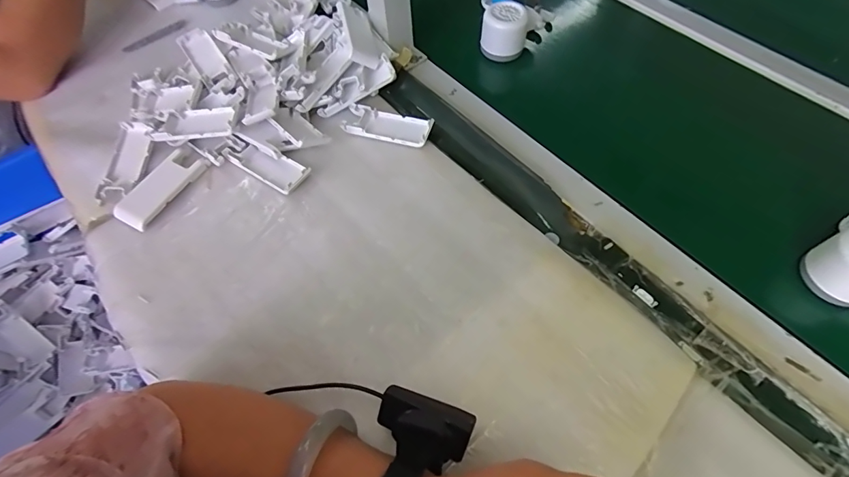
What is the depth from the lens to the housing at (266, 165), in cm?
47.4
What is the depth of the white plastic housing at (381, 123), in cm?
49.9
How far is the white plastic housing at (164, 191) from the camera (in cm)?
45.7
